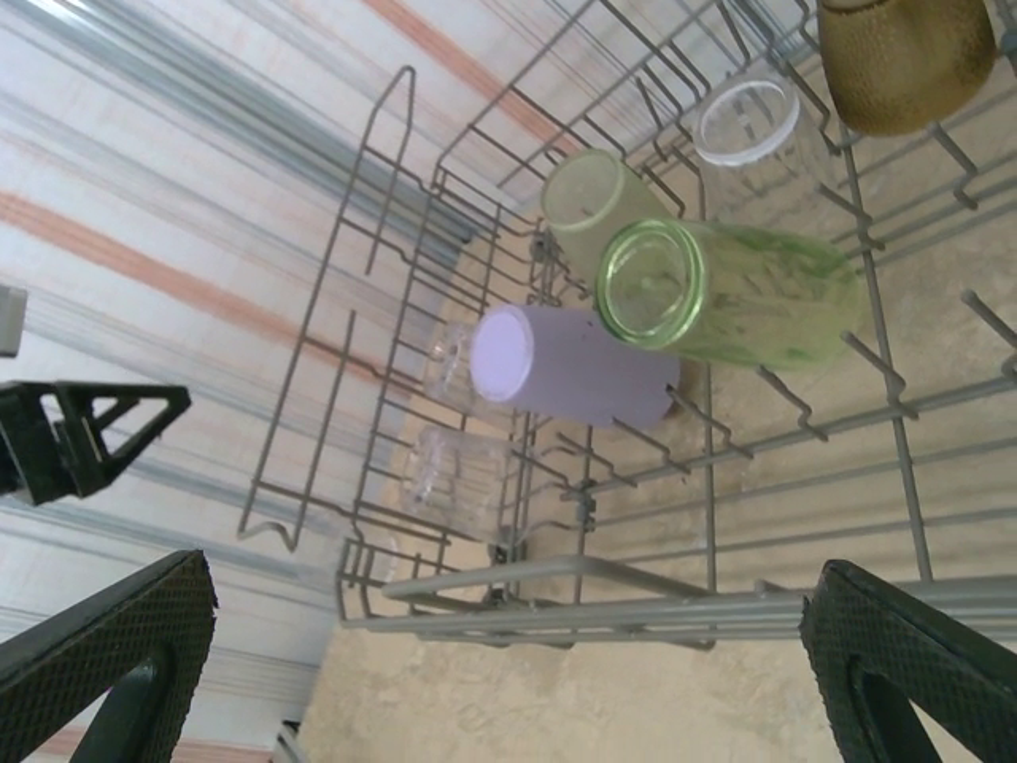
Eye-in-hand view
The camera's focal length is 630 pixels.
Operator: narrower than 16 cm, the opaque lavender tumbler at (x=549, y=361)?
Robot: Yes
